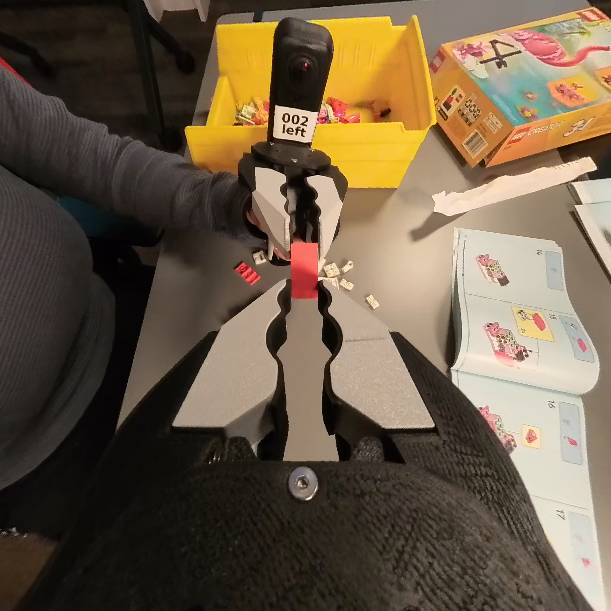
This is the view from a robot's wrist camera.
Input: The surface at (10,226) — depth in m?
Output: 0.237
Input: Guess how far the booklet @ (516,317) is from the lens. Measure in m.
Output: 0.281
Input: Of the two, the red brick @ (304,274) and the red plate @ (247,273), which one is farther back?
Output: red plate
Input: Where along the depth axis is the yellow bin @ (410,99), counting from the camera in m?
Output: 0.343
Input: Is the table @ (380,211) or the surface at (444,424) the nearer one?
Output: surface at (444,424)
